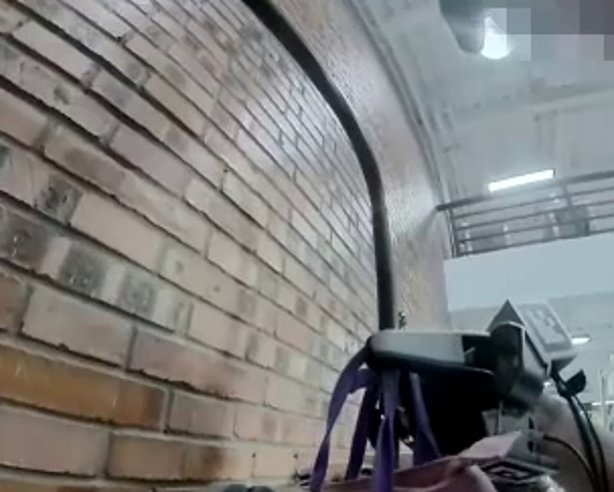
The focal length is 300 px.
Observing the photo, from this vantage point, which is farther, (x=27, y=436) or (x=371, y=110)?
(x=371, y=110)

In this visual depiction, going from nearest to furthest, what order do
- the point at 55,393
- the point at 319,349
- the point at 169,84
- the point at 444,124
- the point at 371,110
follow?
the point at 55,393
the point at 169,84
the point at 319,349
the point at 371,110
the point at 444,124

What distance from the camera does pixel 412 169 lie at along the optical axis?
2.89 meters

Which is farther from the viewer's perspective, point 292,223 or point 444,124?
point 444,124

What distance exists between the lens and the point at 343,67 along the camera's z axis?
1.66 metres

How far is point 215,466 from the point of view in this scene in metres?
0.35

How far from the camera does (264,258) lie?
1.942ft

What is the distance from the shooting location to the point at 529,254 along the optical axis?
3.49 m

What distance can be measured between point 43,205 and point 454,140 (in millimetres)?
6014

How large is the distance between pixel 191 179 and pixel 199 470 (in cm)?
44.9

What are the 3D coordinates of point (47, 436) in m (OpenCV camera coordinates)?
(-0.259, 0.177, 0.196)

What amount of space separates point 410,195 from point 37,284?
2484mm

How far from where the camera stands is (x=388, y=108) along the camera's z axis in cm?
259.0

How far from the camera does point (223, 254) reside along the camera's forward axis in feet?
1.63

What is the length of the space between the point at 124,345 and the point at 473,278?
4003 mm

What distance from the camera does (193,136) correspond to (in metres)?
0.51

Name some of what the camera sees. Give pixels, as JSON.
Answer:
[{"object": "purple straps", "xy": [379, 428]}]

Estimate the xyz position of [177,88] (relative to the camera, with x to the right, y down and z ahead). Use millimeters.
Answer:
(-215, -292, 514)
